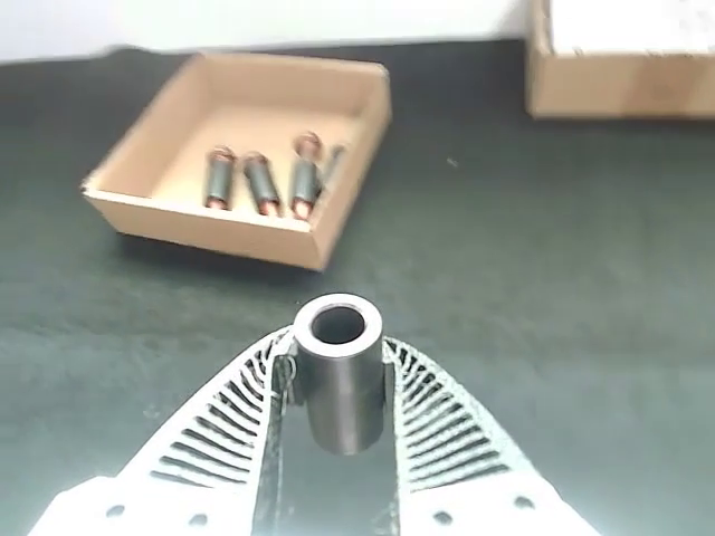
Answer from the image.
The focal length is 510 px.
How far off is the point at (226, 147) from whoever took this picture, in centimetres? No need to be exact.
37
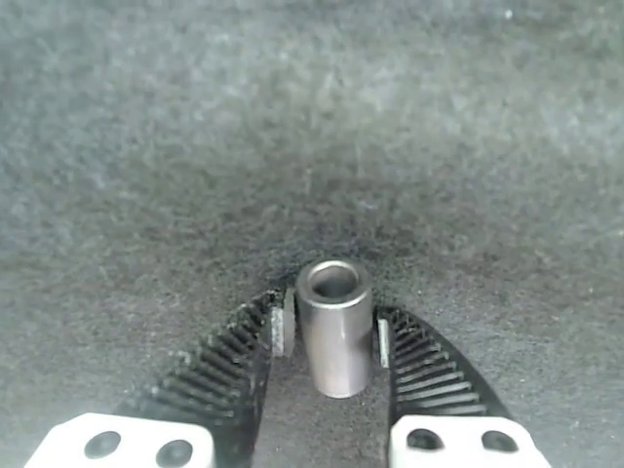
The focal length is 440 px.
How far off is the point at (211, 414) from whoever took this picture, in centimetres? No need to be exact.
9
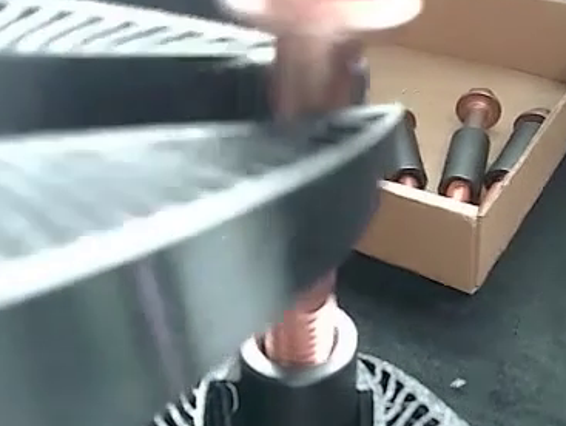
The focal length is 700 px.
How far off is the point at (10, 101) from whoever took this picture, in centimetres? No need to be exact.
8
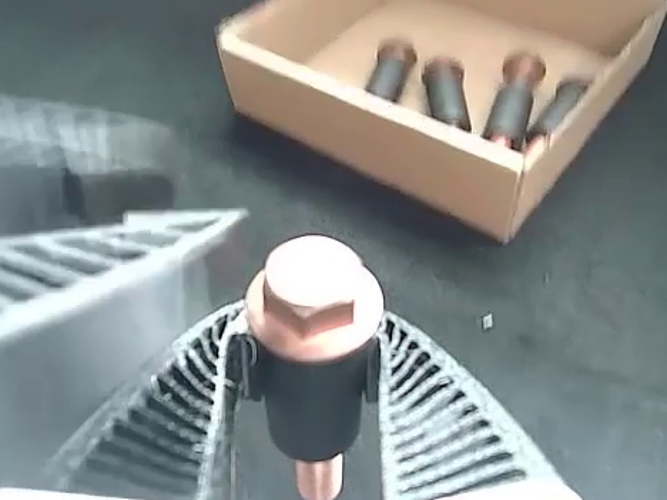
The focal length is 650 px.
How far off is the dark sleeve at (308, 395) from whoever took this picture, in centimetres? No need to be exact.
12
